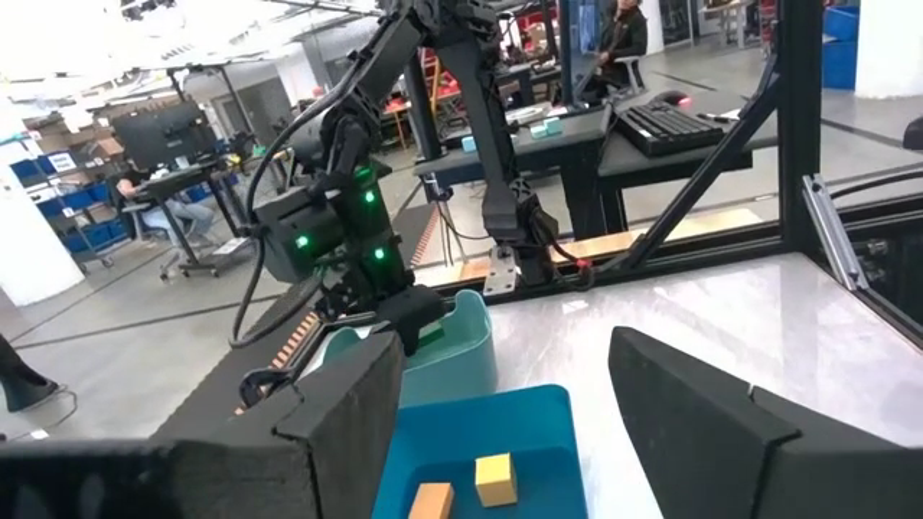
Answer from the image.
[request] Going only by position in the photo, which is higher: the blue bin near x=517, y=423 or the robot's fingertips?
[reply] The robot's fingertips
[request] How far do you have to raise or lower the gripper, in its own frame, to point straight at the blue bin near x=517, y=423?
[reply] 24.3 centimetres down
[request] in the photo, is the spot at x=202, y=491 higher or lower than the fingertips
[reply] Lower
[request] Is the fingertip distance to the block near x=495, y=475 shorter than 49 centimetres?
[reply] Yes
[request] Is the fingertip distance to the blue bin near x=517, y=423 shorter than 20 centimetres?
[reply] No
